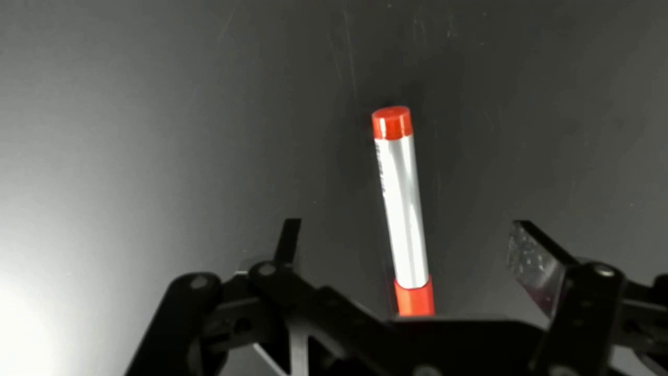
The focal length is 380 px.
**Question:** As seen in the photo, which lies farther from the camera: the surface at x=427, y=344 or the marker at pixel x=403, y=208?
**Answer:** The marker at pixel x=403, y=208

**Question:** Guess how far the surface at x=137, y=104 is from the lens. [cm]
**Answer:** 15.6 cm

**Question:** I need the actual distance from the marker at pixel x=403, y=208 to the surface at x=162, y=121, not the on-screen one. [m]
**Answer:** 0.112 m

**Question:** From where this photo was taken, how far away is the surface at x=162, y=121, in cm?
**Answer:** 16.1 cm

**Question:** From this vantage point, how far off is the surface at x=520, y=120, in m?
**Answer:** 0.180 m

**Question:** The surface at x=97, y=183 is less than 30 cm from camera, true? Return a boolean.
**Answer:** True

